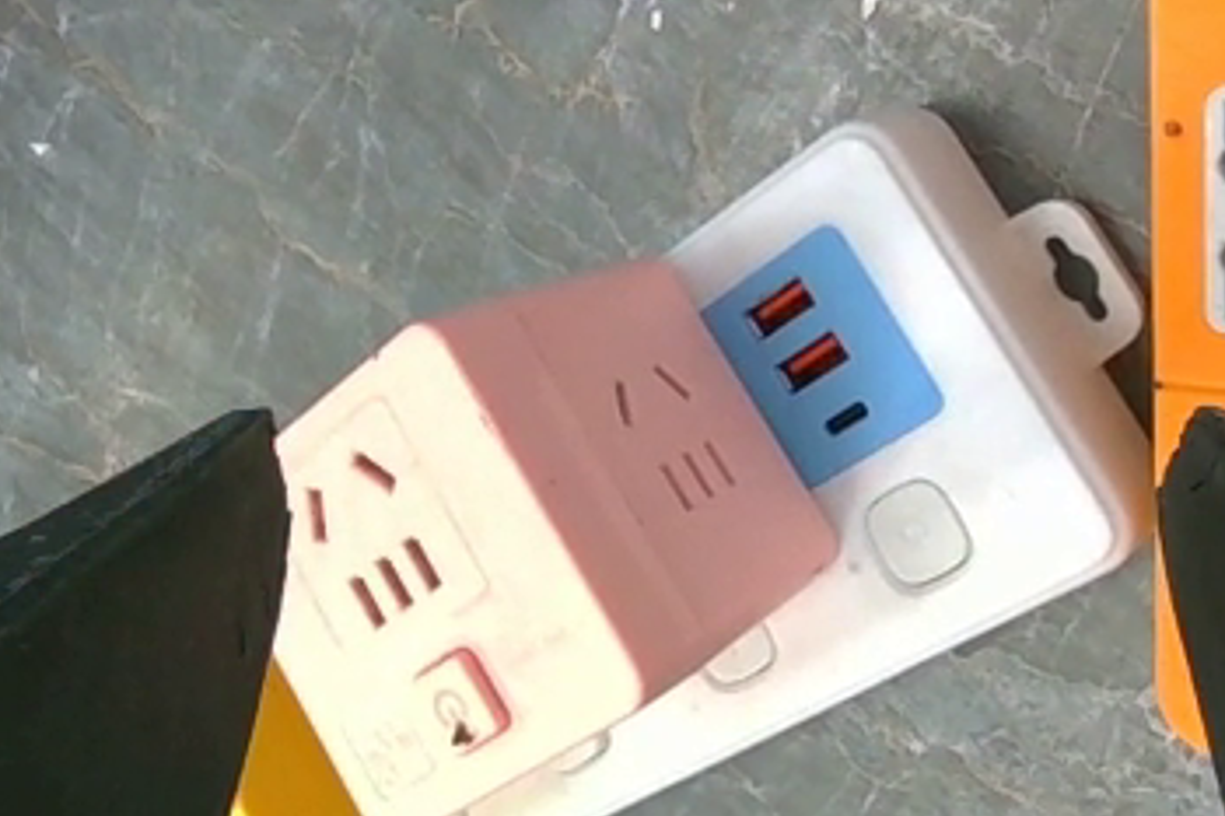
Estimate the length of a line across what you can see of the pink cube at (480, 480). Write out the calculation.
Physical size: about 5.8 cm
Edge pixels: (394, 336), (625, 721)
Size in pixels = sqrt((625 - 394)^2 + (721 - 336)^2) = 449 px
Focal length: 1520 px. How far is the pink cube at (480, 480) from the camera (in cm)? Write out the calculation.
Distance = focal length * physical size / size in pixels = 1520 * 5.8 / 449 = 19.6 cm
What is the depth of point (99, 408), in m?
0.373
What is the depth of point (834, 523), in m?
0.242
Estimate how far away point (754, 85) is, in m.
0.270
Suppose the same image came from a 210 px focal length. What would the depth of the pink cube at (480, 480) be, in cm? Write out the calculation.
Distance = focal length * physical size / size in pixels = 210 * 5.8 / 449 = 2.7 cm
